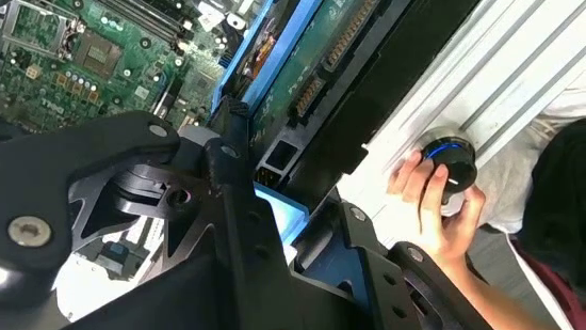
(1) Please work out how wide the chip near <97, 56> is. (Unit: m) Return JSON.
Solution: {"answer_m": 0.04}
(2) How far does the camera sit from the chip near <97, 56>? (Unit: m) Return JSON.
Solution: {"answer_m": 0.44}
